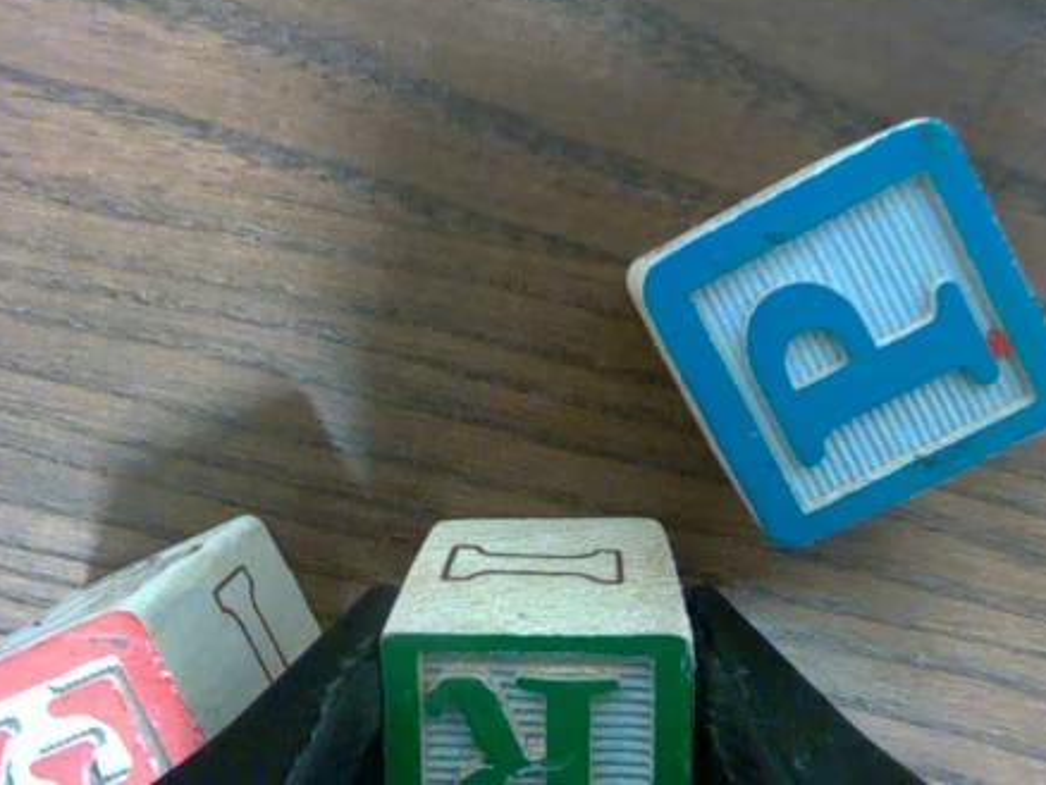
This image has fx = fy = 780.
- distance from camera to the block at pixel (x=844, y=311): 3 inches
